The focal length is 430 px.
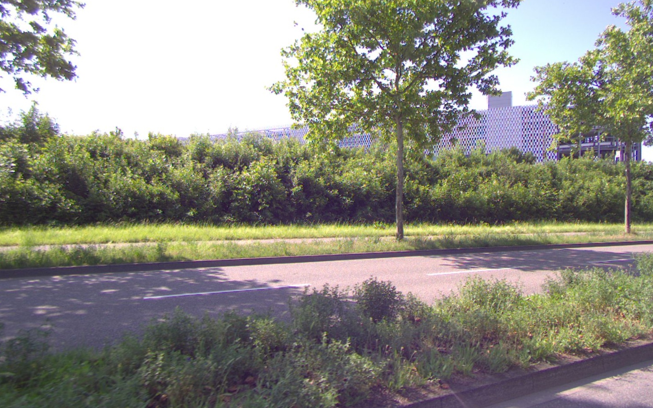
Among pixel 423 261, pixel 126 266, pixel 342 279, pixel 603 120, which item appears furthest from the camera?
pixel 603 120

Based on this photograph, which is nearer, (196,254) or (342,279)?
(342,279)

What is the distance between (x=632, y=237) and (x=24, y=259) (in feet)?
74.7

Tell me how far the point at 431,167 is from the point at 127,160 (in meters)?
24.1

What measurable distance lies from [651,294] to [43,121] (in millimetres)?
28291

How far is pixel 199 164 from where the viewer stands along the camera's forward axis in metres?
26.4

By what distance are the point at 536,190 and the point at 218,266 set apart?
35133 millimetres

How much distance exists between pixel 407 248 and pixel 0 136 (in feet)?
74.8

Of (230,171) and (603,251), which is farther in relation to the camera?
(230,171)

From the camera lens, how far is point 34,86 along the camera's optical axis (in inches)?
455

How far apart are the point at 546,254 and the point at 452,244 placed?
271 cm

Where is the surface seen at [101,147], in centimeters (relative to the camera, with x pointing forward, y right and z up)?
(2408, -1290, 308)

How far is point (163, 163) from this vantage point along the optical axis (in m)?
24.8

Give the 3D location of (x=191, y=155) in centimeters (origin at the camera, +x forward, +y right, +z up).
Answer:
(2769, -883, 303)

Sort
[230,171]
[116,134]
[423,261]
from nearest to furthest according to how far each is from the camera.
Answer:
[423,261] < [230,171] < [116,134]

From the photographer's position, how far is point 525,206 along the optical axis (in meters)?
36.5

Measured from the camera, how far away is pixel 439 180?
3552 cm

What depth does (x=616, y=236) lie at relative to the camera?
63.3 feet

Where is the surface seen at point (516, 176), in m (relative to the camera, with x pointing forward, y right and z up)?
(40.15, 17.46, 2.45)

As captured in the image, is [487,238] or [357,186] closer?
[487,238]

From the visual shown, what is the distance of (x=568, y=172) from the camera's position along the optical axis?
43.6 metres

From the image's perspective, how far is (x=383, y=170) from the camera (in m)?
30.2

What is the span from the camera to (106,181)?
21611 mm
